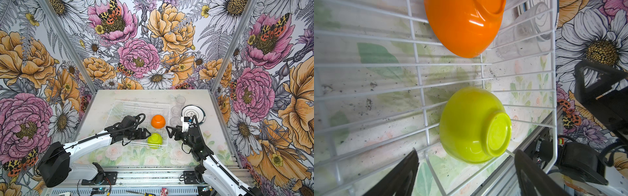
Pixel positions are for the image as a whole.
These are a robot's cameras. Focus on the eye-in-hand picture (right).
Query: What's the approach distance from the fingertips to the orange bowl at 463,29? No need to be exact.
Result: Around 8 cm forward.
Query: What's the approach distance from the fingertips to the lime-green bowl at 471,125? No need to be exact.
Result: Around 4 cm forward.
